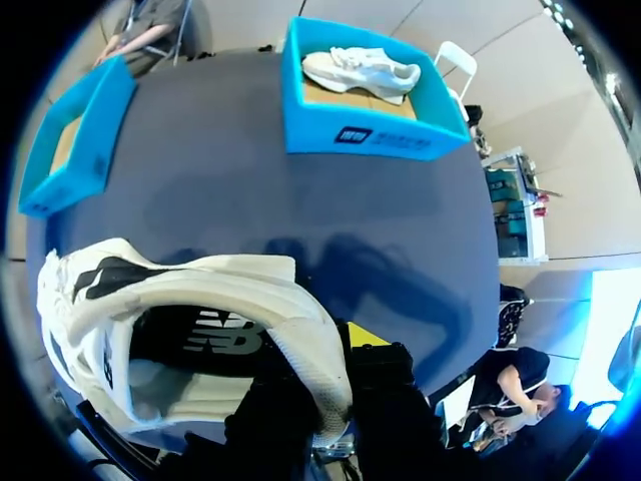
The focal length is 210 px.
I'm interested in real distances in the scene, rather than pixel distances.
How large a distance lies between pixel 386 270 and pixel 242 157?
1.143ft

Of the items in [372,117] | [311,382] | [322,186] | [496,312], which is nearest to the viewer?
[311,382]

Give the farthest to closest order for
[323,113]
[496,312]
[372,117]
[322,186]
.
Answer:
[496,312] > [322,186] > [372,117] > [323,113]

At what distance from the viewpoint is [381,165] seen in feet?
1.398

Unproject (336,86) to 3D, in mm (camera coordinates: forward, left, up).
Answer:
(374, -3, 358)

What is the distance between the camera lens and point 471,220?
530mm

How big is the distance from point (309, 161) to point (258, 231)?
161 millimetres

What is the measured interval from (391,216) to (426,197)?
0.404ft

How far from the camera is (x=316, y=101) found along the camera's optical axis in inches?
14.95

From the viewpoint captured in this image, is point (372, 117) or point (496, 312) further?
point (496, 312)

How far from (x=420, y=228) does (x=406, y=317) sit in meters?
0.200

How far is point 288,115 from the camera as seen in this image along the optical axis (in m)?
0.307

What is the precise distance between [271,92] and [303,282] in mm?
400

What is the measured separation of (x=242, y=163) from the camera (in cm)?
33.0

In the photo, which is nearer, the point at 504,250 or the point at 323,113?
the point at 323,113

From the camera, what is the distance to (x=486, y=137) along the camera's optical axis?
1.774m

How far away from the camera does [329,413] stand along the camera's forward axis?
0.060 meters

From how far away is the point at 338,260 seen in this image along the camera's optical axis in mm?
380

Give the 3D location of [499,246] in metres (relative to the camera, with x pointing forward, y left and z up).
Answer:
(1.184, -1.184, 0.004)

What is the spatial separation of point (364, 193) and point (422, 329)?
336 mm

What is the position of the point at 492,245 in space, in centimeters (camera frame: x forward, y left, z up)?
(57.3, -53.5, 0.5)

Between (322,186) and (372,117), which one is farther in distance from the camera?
(322,186)

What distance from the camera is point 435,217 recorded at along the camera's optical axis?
0.472 metres
